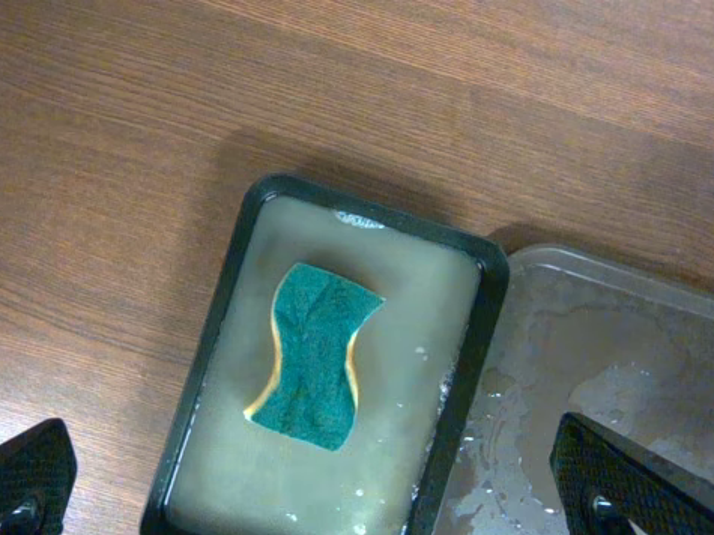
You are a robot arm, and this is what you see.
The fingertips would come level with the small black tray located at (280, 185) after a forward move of 28 cm.
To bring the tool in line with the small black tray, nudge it left.
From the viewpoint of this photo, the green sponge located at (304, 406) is 33 cm away.
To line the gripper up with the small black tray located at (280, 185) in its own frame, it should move 3 cm to the left and 3 cm down.
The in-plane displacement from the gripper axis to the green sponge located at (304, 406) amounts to 1 cm to the left and 15 cm down.
